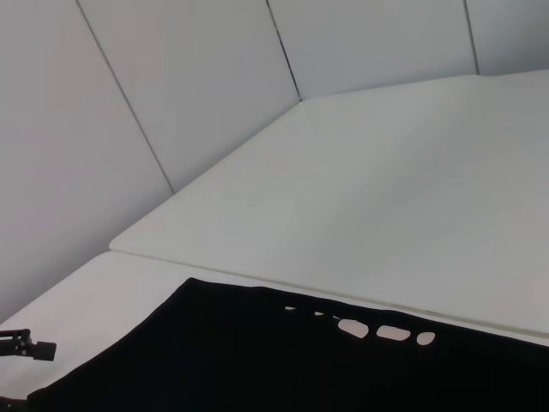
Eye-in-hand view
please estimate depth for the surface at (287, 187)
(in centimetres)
78.8 cm
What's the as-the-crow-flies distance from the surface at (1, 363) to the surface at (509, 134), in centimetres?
69.5 cm
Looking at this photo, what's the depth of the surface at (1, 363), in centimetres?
63.1 cm
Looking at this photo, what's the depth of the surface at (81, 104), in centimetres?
83.5 cm
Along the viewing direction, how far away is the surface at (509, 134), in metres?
0.682 m
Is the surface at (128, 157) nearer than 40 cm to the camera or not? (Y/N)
N
